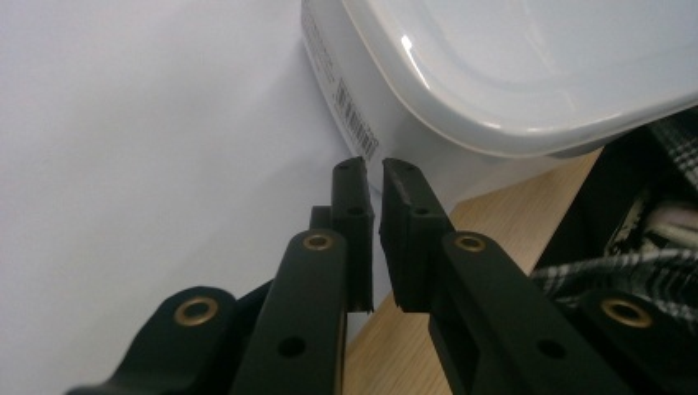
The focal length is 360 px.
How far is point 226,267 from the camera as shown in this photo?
123mm

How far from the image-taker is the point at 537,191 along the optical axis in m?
0.173

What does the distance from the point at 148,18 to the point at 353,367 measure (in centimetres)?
15.8

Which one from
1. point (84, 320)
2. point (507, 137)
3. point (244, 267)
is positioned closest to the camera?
point (507, 137)

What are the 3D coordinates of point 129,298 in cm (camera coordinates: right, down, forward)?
(-6.6, 3.0, 10.7)

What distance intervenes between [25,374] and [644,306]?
0.144m

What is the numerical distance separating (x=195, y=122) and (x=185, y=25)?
46 mm

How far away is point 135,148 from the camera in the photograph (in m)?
0.124

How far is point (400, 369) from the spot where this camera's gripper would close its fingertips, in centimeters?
6.6

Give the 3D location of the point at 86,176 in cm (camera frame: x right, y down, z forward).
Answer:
(-8.6, -0.7, 11.7)

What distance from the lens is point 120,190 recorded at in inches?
4.62

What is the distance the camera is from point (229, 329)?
0.058m

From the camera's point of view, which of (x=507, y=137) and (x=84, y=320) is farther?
(x=84, y=320)

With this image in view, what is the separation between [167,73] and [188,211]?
5.7 centimetres

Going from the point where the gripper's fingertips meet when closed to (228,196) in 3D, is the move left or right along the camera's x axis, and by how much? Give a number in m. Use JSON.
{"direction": "left", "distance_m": 0.055}

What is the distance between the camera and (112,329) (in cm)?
10.3

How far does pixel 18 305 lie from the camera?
0.100 metres

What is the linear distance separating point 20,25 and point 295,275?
0.497 ft

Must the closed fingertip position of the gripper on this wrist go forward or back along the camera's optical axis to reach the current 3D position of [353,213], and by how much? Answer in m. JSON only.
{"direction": "back", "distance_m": 0.023}

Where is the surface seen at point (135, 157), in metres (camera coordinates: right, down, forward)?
(-0.074, -0.014, 0.122)

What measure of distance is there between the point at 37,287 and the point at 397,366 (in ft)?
0.387

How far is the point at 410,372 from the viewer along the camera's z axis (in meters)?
0.133

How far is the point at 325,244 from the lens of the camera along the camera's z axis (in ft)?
0.256

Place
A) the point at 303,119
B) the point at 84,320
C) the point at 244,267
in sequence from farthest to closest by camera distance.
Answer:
the point at 303,119 → the point at 244,267 → the point at 84,320

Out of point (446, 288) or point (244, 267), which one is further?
point (244, 267)

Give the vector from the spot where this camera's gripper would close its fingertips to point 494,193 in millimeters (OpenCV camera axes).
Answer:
(59, -4, 57)

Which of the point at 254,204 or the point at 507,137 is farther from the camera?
the point at 254,204
